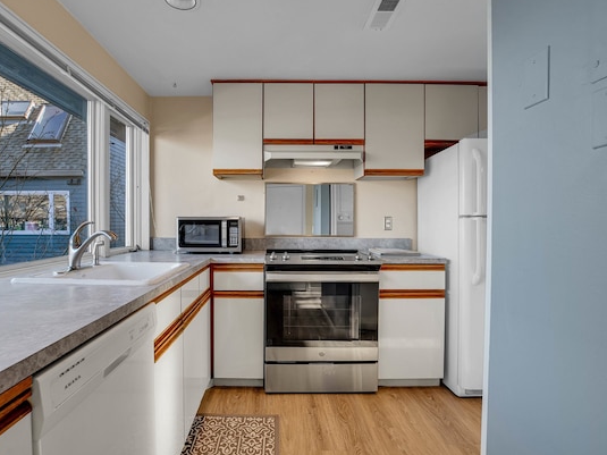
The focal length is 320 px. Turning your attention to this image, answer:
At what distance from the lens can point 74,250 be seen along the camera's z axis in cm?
148

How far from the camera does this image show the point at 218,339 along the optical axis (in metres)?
2.31

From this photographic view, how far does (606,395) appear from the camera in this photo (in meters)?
0.75

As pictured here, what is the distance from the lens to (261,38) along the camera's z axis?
202cm

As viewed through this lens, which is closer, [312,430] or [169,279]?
[169,279]

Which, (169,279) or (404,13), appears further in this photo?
(404,13)

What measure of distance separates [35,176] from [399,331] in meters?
2.47

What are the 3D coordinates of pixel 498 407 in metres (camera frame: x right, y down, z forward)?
(0.63, 0.59, 1.10)

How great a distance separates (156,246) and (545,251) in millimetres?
2749

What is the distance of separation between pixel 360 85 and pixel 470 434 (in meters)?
2.51

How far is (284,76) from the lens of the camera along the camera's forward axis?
2.53m

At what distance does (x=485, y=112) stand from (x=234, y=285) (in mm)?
2480

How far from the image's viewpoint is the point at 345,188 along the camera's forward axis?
2960 millimetres

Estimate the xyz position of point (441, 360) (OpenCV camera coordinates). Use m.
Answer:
(1.01, 0.98, 2.46)

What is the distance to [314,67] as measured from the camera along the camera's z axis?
2414mm

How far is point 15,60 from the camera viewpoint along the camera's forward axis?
1422 mm

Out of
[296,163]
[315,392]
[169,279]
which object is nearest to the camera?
[169,279]

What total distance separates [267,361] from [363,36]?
2.25 metres

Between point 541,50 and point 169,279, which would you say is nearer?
point 541,50

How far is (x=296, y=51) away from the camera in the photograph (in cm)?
220

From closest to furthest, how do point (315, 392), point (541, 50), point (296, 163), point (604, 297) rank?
point (604, 297) < point (541, 50) < point (315, 392) < point (296, 163)

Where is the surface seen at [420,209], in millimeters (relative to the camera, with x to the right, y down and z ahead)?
(1021, -160, 2938)

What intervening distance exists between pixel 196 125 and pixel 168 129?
0.85 feet
